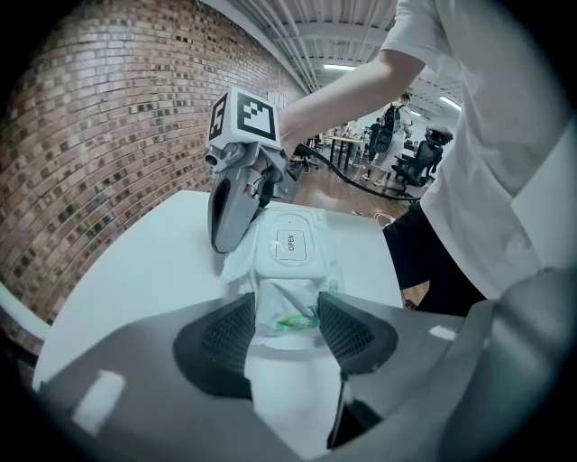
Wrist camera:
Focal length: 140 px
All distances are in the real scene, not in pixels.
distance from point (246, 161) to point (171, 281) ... 19.7 cm.
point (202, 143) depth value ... 100.5 cm.
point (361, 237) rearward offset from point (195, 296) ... 9.4 cm.
